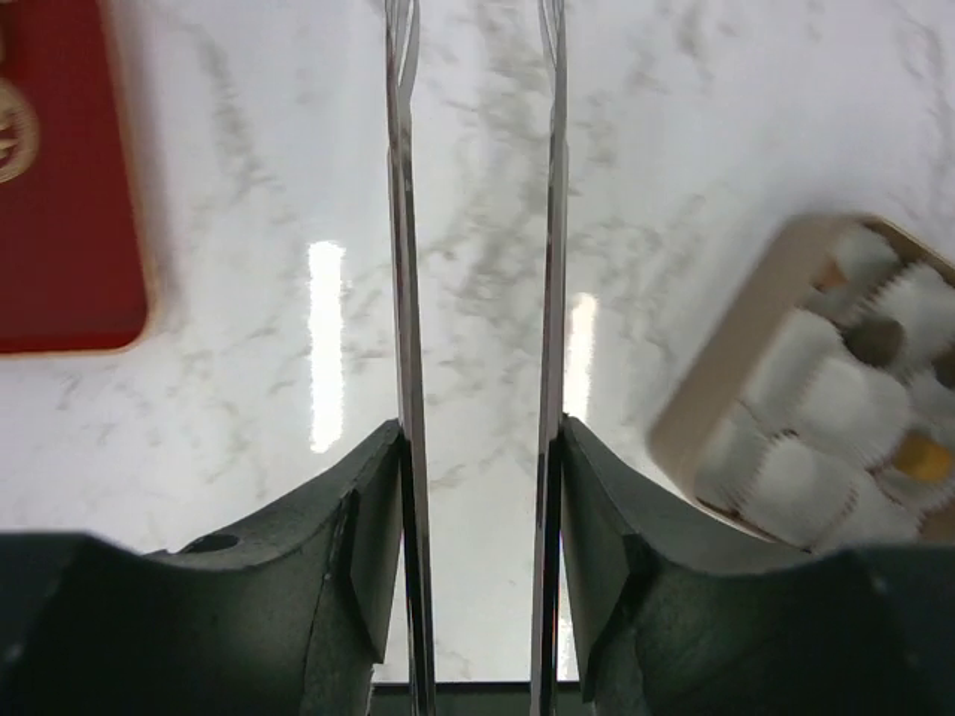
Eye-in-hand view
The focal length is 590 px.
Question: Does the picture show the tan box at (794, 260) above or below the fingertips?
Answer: above

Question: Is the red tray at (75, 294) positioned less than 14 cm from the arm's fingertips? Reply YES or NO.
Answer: NO

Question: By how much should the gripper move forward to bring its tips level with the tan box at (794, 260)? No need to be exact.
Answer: about 7 in

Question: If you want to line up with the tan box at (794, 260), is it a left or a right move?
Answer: right

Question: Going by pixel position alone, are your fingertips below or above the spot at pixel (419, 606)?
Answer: above

